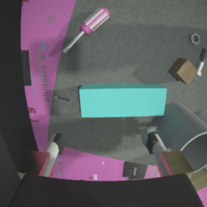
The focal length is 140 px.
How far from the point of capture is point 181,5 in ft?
0.566

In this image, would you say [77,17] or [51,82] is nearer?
[77,17]

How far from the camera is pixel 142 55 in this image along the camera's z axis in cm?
21.0

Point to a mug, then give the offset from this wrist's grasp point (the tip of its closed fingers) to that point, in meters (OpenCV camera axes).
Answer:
[182, 132], offset (0.102, -0.007, -0.007)

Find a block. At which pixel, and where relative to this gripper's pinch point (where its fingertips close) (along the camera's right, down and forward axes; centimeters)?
(122, 100), offset (2.6, -5.1, 3.7)

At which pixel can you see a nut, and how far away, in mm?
[196, 38], 188 mm

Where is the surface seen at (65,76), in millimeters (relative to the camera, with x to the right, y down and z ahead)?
(-64, -46, 226)

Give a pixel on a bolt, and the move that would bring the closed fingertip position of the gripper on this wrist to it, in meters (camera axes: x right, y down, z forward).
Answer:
[58,97], offset (-0.081, -0.056, 0.065)

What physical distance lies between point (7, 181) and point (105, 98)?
0.491 metres

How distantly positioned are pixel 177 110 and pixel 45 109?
0.780ft

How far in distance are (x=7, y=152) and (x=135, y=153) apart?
1.455 ft

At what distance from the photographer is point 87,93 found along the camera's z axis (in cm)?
20.3

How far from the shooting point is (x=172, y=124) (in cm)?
18.9

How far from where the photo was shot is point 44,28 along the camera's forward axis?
0.197 metres

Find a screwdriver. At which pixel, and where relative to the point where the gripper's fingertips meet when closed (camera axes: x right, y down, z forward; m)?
(90, 25), offset (-0.022, -0.159, 0.010)

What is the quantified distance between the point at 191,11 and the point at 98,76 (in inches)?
8.24

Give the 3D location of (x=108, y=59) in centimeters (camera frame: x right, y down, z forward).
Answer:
(0.8, -7.1, 21.4)

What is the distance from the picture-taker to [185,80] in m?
0.191

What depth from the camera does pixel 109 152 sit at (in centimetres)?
27.9

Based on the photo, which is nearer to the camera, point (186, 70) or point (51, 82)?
point (186, 70)

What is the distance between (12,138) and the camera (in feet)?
1.460
